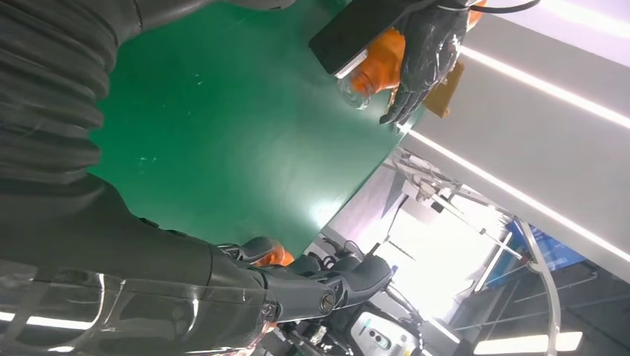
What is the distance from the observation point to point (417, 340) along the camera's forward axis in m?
1.633

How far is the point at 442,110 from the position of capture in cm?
58.3

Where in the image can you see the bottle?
(375,67)
